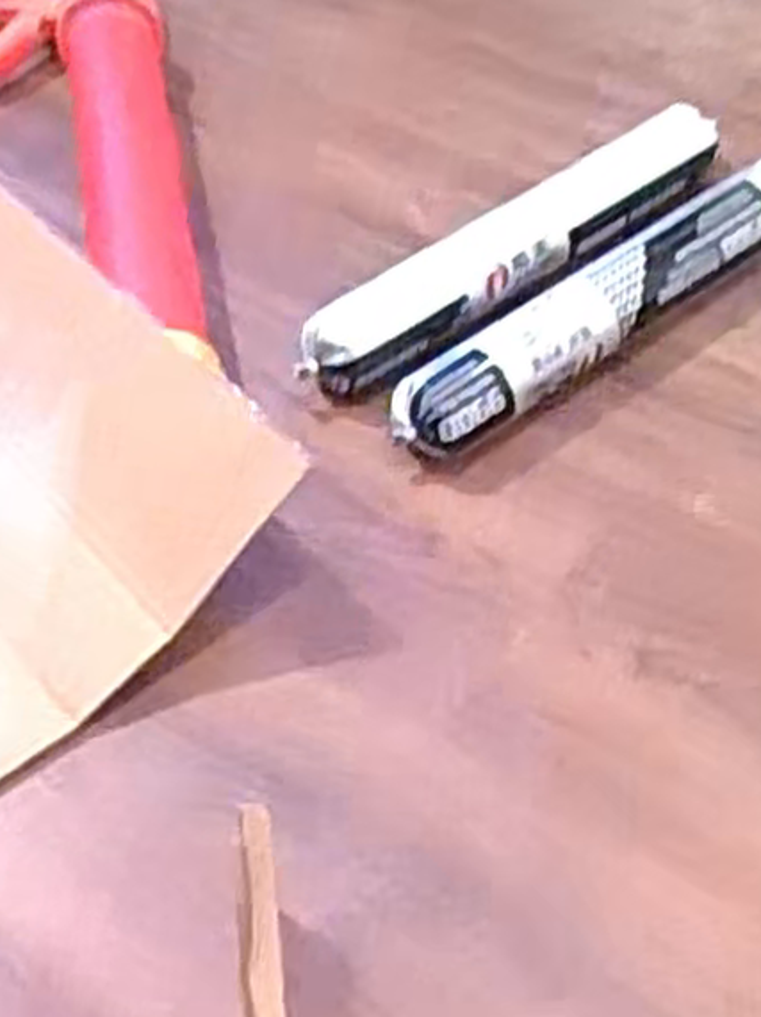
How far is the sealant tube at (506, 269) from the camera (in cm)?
75.4
